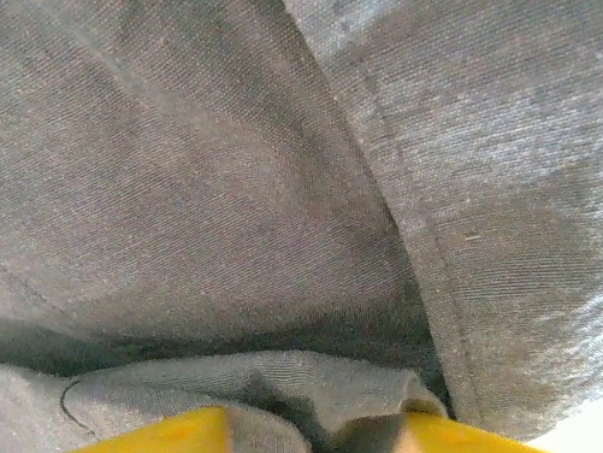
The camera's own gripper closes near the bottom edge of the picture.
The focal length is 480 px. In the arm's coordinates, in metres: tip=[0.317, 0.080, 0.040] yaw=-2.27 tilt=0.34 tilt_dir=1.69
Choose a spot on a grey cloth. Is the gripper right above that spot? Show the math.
Grey cloth: pixel (349, 192)
Spot straight below the gripper: (315, 424)
Offset right in the picture ≈ 0.000 m
Offset up in the picture ≈ 0.038 m
Picture right, in the arm's axes = (cos(yaw), sin(yaw)) = (cos(-2.27), sin(-2.27)) = (-0.644, -0.765)
Picture up, in the arm's axes = (-sin(yaw), cos(yaw)) = (0.765, -0.644)
Move = offset right · picture right + offset up · picture up = 0.000 · (-0.644, -0.765) + 0.038 · (0.765, -0.644) = (0.029, -0.024) m
Goal = tip + move = (0.317, 0.080) + (0.029, -0.024) = (0.346, 0.056) m
Distance to move = √(0.029² + (-0.024)²) = 0.038 m
Lined up (within 0.02 m)? 0.038 ≥ 0.02, so no
